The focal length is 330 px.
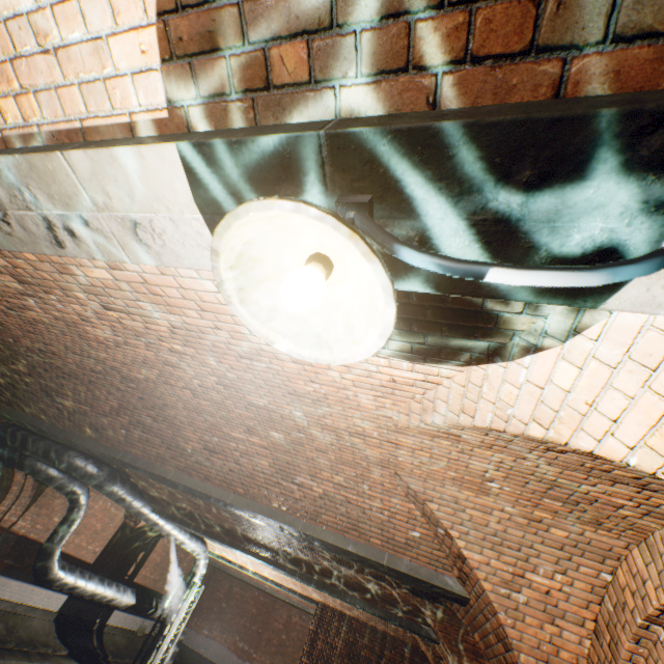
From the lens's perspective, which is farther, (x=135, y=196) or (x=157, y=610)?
(x=157, y=610)

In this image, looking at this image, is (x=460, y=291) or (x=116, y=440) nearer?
(x=460, y=291)

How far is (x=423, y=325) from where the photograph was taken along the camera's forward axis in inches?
66.2

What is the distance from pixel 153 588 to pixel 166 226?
73.0 ft

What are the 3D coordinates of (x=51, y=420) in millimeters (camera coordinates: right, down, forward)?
(-5828, 1842, 6895)

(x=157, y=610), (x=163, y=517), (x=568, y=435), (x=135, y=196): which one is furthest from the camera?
(x=157, y=610)

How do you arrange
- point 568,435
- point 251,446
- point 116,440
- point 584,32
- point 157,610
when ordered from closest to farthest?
point 584,32
point 568,435
point 251,446
point 116,440
point 157,610

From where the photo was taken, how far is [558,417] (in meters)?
1.57

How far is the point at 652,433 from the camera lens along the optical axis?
1211 millimetres

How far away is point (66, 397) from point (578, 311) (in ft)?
24.6

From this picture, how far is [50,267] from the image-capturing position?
102 inches

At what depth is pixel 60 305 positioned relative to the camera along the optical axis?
331cm

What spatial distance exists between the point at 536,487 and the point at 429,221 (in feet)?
8.92

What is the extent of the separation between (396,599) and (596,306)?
8.77m

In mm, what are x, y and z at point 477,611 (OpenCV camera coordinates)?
(1741, 3339, 3965)

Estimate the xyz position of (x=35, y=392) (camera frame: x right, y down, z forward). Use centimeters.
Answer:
(-574, 118, 644)

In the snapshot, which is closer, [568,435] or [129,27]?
[129,27]

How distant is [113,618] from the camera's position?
592 inches

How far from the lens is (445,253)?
113 centimetres

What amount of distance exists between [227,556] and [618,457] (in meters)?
15.9

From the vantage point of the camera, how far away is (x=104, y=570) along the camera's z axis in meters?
14.0

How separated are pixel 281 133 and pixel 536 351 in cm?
136

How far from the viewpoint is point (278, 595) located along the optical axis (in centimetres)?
1653
